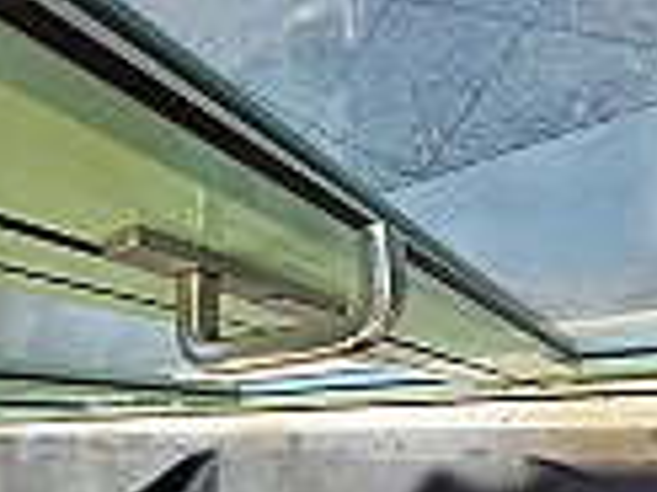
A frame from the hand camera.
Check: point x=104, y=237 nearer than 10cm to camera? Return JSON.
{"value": false}
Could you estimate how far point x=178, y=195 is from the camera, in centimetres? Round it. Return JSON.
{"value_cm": 21}
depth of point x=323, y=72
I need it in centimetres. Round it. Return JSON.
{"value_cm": 139}
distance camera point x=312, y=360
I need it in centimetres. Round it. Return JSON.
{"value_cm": 21}
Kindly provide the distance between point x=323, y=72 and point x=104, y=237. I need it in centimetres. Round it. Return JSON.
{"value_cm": 126}
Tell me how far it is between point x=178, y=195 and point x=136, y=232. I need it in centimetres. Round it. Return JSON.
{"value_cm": 4}
